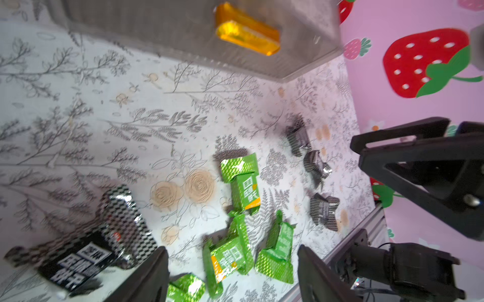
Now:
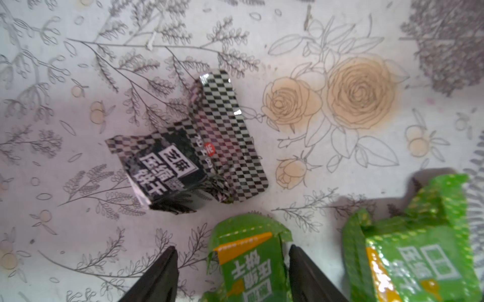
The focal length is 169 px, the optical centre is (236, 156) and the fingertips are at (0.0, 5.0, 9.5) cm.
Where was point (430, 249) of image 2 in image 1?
[233, 248]
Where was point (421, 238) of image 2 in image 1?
[230, 245]
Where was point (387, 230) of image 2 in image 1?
[219, 245]
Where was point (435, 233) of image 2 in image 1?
[233, 241]
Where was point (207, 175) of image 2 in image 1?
[118, 255]
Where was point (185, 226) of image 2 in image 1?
[93, 301]
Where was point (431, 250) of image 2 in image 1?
[233, 249]
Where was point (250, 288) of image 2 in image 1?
out of view
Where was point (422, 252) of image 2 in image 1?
[230, 251]
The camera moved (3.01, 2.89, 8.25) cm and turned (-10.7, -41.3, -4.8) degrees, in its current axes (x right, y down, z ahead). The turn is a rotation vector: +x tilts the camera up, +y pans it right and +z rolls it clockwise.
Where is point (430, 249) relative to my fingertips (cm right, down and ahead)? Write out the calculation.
Same point in image 1: (233, 248)
Lens distortion: small
Corrected for the turn = (233, 248) rotated by (10.7, 41.3, 4.8) degrees = (363, 233)
Disparity in x = 363 − 430 = -67 px
Pixels from centre = 363 − 236 = 127 px
Depth = (focal length × move right − pixels from centre × move ahead) / disparity = (169 × 3.01 − 127 × 8.25) / (-67) = (508.69 − 1047.75) / (-67) = -539.06 / (-67) = 8.0 cm
Right of the camera ≈ 9.2 cm
Down from the camera ≈ 4.1 cm
Offset = (right, down, depth) − fingertips = (9.2, 4.1, 8.0) − (0.0, 5.0, 9.5) = (9.2, -0.9, -1.5) cm
Between the fingers? no
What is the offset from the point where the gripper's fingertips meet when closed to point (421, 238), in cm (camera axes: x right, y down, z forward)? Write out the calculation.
Same point in image 1: (230, 245)
Lens distortion: small
Corrected for the turn = (230, 245) rotated by (10.7, 41.3, 4.8) degrees = (359, 228)
Disparity in x = 359 − 421 = -62 px
Pixels from centre = 359 − 236 = 123 px
Depth = (focal length × move right − pixels from centre × move ahead) / disparity = (169 × 3.01 − 123 × 8.25) / (-62) = (508.69 − 1014.75) / (-62) = -506.06 / (-62) = 8.2 cm
Right of the camera ≈ 9.0 cm
Down from the camera ≈ 3.7 cm
Offset = (right, down, depth) − fingertips = (9.0, 3.7, 8.2) − (0.0, 5.0, 9.5) = (9.0, -1.3, -1.3) cm
Between the fingers? no
